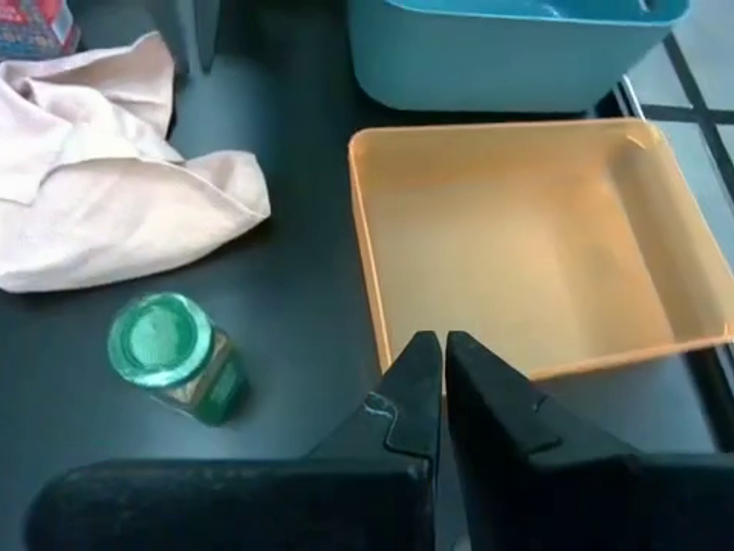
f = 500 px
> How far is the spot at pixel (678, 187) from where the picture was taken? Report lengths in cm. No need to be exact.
40 centimeters
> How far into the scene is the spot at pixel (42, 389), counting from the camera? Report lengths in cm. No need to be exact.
32 centimeters
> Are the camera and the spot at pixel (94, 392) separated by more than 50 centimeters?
no
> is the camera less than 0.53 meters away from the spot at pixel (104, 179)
yes
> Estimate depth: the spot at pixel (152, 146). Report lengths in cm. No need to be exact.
36 centimeters
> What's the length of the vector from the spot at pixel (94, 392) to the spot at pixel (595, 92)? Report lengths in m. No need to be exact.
0.46 meters
